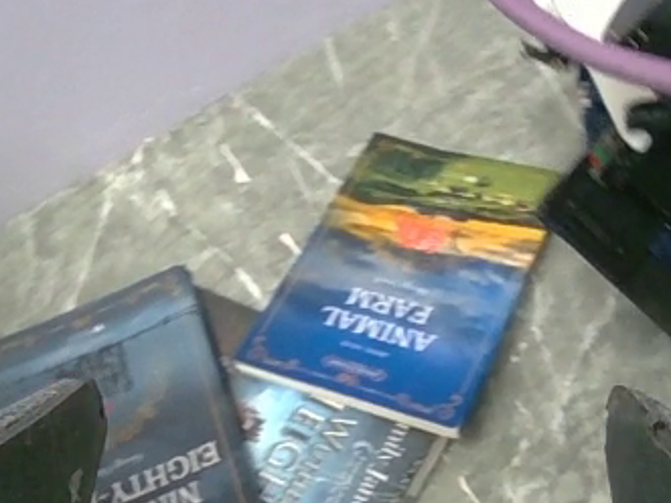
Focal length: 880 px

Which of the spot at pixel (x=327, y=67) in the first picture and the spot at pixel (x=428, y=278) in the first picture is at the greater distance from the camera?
The spot at pixel (x=327, y=67) in the first picture.

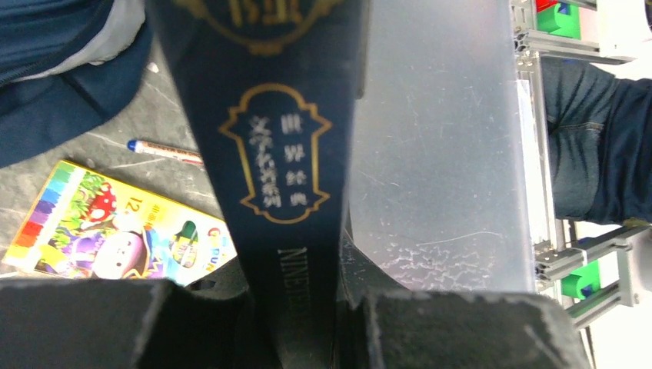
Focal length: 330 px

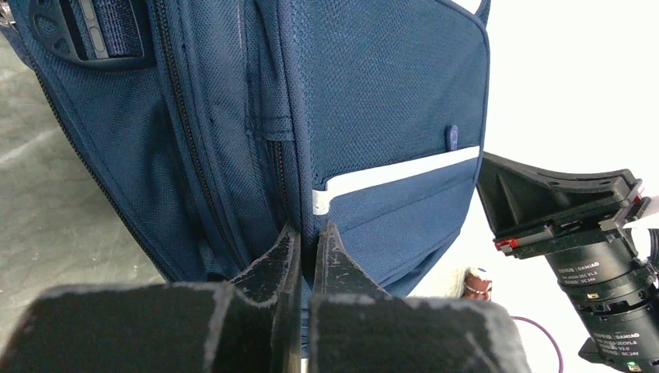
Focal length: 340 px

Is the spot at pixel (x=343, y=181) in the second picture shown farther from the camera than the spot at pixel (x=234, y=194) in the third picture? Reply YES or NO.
NO.

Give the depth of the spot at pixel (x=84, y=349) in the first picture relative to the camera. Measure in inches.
Approx. 22.0 inches.

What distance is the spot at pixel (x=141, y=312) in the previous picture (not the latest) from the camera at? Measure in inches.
Approx. 1.3 inches.

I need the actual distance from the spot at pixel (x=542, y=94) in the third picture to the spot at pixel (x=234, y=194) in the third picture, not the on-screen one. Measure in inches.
Approx. 26.1 inches.

